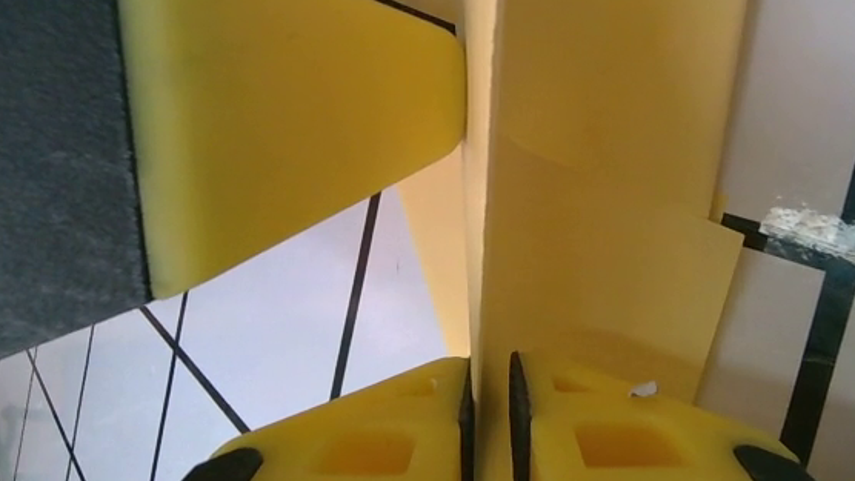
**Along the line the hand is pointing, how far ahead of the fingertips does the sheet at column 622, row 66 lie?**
Around 2.5 cm forward.

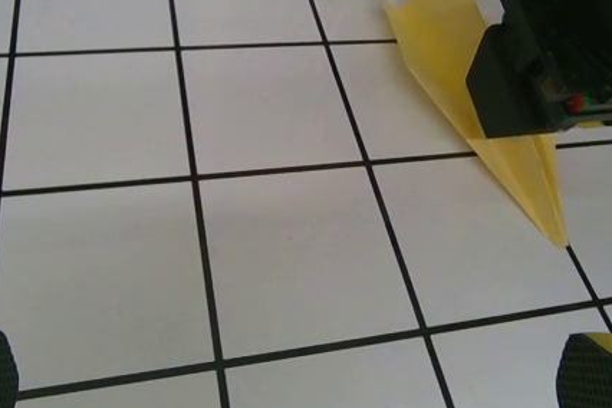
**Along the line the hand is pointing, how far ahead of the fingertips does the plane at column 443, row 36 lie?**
Around 30.3 cm forward.

